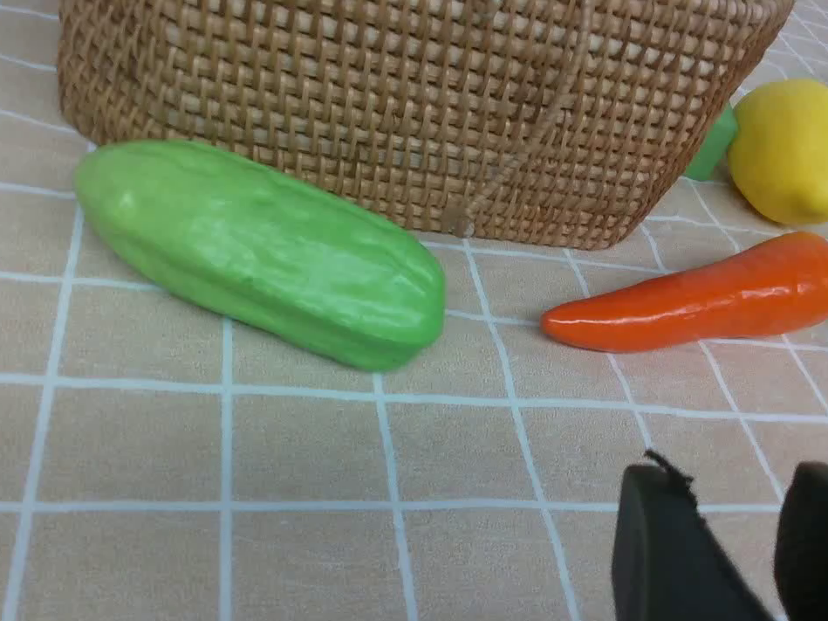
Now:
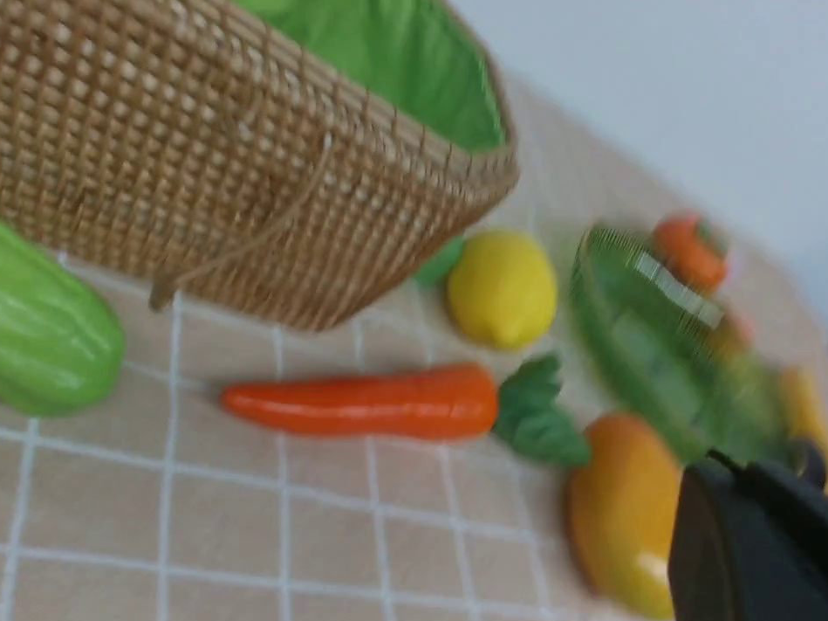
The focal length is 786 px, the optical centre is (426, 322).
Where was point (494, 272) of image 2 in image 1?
[785, 135]
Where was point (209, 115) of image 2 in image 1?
[457, 9]
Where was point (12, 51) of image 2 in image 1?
[259, 6]
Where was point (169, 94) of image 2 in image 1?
[414, 1]
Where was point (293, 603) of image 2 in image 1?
hidden
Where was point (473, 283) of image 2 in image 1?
[763, 154]
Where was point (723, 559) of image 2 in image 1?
on the gripper
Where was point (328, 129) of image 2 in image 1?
out of view
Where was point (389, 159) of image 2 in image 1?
out of view
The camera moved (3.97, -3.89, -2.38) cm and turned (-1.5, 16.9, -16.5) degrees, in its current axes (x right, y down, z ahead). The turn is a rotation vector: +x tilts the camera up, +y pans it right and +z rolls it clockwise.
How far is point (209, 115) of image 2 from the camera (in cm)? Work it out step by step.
Same point in image 1: (457, 9)
Lens distortion: small
Corrected for the turn = (457, 9) rotated by (1.5, -16.9, 16.5) degrees = (318, -31)
Parallax in y = -31 - 115 = -146 px
Pixels from centre = -31 - 322 = -353 px
Depth = (focal length × move down - pixels from centre × move ahead) / parallax = (786 × (-3.89) - (-353) × (-2.38)) / (-146) = (-3057.54 - 840.14) / (-146) = -3897.68 / (-146) = 26.7 cm
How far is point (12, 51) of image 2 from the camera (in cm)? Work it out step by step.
Same point in image 1: (259, 6)
Lens distortion: small
Corrected for the turn = (259, 6) rotated by (1.5, -16.9, 16.5) degrees = (109, -124)
Parallax in y = -124 - 51 = -175 px
Pixels from centre = -124 - 322 = -446 px
Depth = (focal length × move down - pixels from centre × move ahead) / parallax = (786 × (-3.89) - (-446) × (-2.38)) / (-175) = (-3057.54 - 1061.48) / (-175) = -4119.02 / (-175) = 23.5 cm
